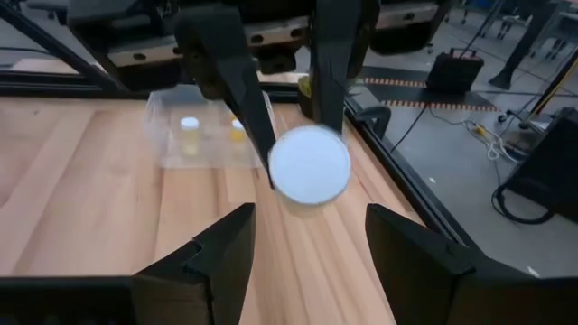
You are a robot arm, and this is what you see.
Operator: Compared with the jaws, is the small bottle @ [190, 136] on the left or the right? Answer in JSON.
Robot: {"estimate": "left"}
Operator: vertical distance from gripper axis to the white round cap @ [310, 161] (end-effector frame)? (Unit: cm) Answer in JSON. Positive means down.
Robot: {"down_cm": -2.2}
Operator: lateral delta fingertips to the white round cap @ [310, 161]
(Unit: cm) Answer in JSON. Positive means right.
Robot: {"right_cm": -0.3}
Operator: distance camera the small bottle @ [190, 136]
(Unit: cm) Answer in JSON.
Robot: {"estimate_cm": 44.2}
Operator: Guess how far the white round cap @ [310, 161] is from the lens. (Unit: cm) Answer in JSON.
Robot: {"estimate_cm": 10.0}
